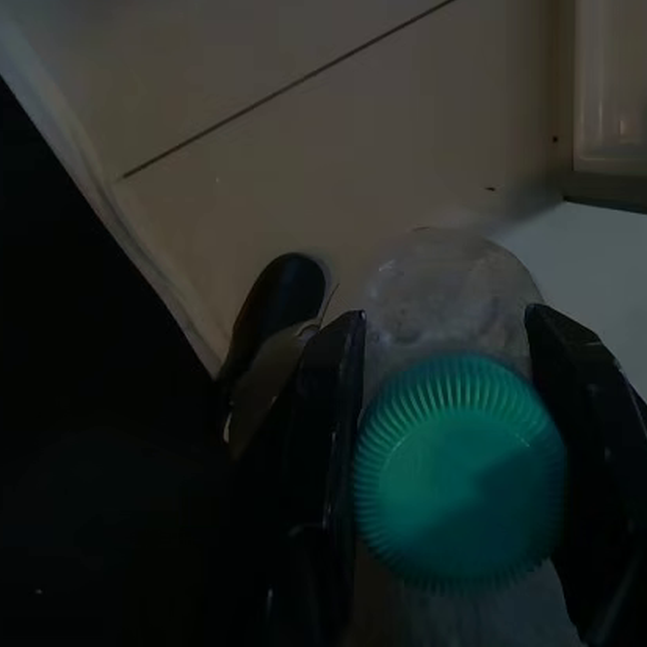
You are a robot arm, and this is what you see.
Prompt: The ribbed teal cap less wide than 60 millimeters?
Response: yes

